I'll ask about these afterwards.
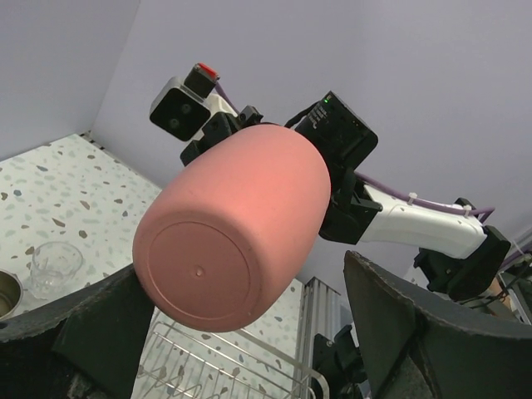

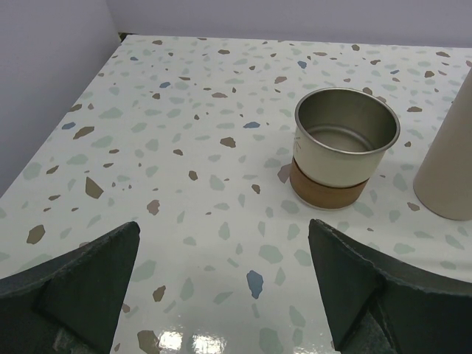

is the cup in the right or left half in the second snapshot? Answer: right
